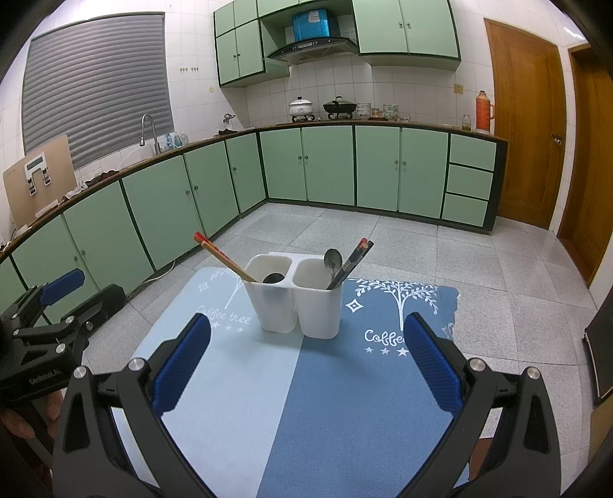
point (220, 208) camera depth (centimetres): 182.1
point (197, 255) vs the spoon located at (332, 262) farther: point (197, 255)
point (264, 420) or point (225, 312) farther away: point (225, 312)
